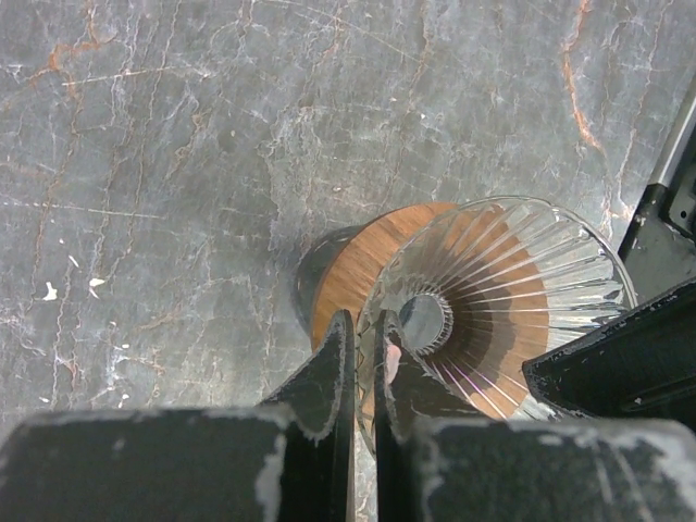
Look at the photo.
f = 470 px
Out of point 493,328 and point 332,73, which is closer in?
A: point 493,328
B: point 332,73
A: point 493,328
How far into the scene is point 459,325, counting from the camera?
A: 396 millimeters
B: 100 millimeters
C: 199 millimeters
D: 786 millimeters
C: 199 millimeters
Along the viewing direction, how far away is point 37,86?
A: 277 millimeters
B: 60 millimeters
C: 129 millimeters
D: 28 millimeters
A: 277 millimeters
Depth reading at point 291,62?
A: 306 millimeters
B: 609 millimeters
A: 306 millimeters
